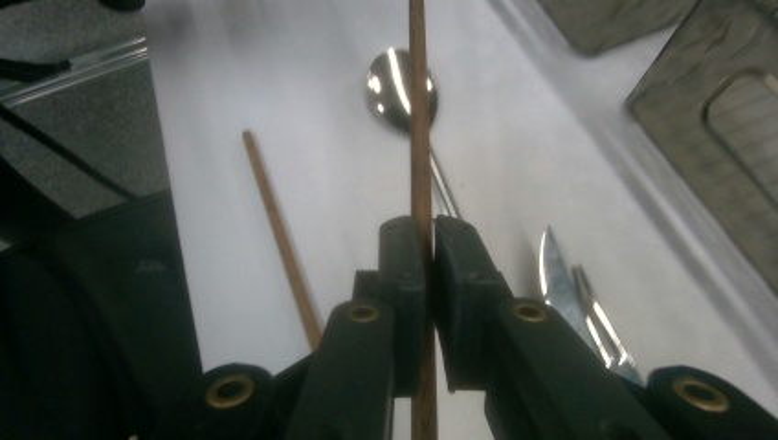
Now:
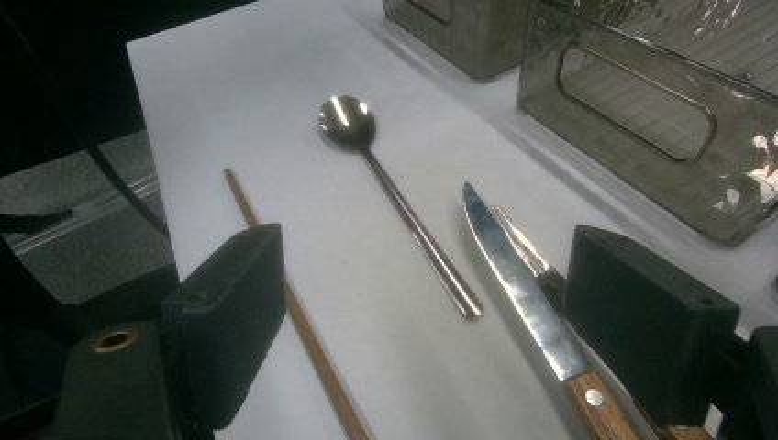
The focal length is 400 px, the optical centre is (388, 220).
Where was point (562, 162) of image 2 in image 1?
[667, 205]
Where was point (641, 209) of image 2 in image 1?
[753, 297]
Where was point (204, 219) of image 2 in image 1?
[217, 198]
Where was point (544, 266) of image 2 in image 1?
[620, 357]
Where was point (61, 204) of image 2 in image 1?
[57, 52]
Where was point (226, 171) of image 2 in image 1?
[246, 135]
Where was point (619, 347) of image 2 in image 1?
on the gripper
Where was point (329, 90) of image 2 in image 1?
[386, 33]
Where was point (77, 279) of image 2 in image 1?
[81, 142]
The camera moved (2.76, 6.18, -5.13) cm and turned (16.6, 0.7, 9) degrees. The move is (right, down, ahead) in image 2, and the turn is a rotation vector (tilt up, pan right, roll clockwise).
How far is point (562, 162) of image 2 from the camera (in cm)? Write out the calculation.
Same point in image 1: (667, 205)
Lens distortion: small
Without the rotation = (667, 205) rotated by (-16.6, -0.7, -9) degrees = (667, 278)
Parallax in y = 278 - 162 = 116 px
Pixels from centre = 278 - 220 = 58 px
Depth = (focal length * move down - pixels from centre * move ahead) / parallax = (400 * 6.18 - 58 * (-5.13)) / 116 = (2472 - (-297.54)) / 116 = 2769.54 / 116 = 23.9 cm
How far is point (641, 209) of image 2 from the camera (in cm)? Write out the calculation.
Same point in image 1: (753, 297)
Lens distortion: small
Without the rotation = (753, 297) rotated by (-16.6, -0.7, -9) degrees = (791, 360)
Parallax in y = 360 - 209 = 151 px
Pixels from centre = 360 - 220 = 140 px
Depth = (focal length * move down - pixels from centre * move ahead) / parallax = (400 * 6.18 - 140 * (-5.13)) / 151 = (2472 - (-718.2)) / 151 = 3190.2 / 151 = 21.1 cm
